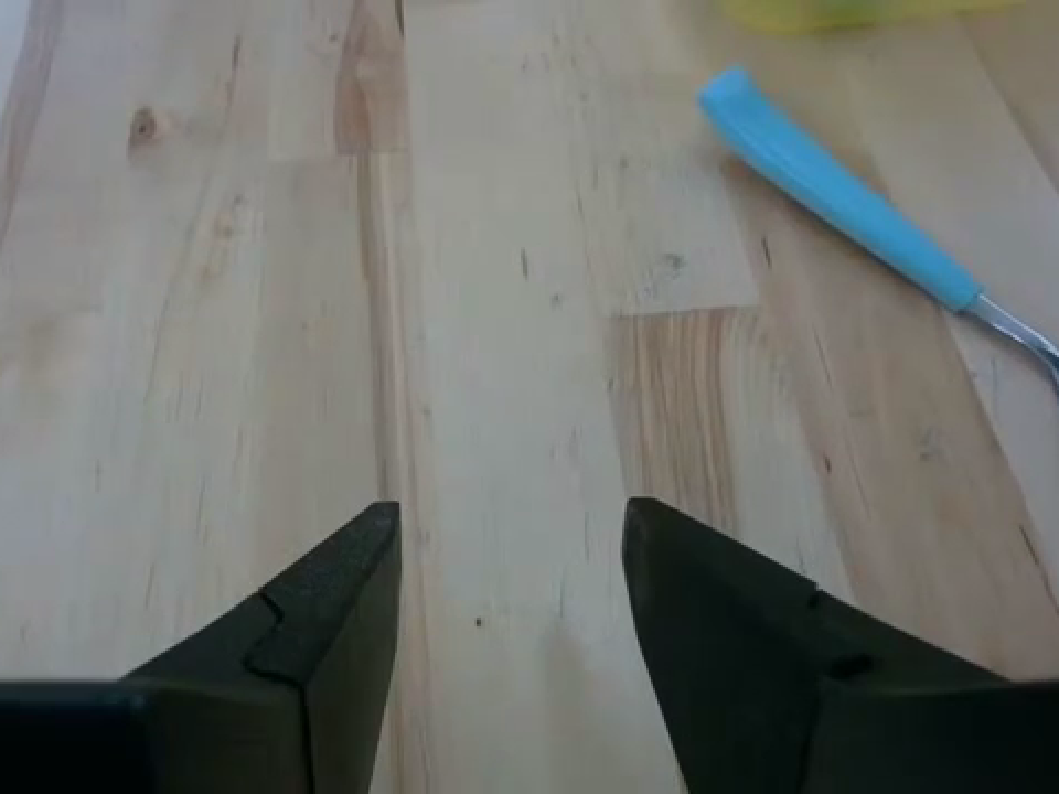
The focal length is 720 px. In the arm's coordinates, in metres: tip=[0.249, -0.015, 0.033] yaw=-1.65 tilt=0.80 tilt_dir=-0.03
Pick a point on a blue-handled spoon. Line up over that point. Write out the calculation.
Blue-handled spoon: pixel (885, 221)
Where the gripper would land: (510, 594)
Error right in the picture ≈ 0.098 m
Error up in the picture ≈ 0.091 m
Picture right, in the arm's axes = (cos(yaw), sin(yaw)) = (cos(-1.65), sin(-1.65)) = (-0.079, -0.997)
Picture up, in the arm's axes = (-sin(yaw), cos(yaw)) = (0.997, -0.079)
Move = error right × picture right + error up × picture up = 0.098 × (-0.079, -0.997) + 0.091 × (0.997, -0.079) = (0.083, -0.105) m
Goal = tip + move = (0.249, -0.015) + (0.083, -0.105) = (0.332, -0.120) m
Distance to move = √(0.083² + (-0.105)²) = 0.134 m
Lined up to begin with (within 0.02 m)? 0.134 ≥ 0.02, so no
